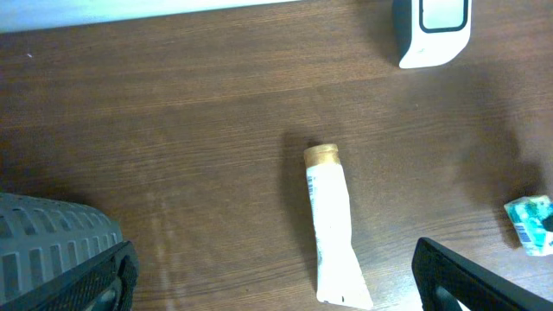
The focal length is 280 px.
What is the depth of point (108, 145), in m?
0.403
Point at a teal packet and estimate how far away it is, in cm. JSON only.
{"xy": [531, 222], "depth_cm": 38.8}
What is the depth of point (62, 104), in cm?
40.7
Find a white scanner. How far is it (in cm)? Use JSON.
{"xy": [432, 31], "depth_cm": 39.2}
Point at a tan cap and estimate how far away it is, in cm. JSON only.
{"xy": [322, 155], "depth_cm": 38.2}
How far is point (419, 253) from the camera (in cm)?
9.3
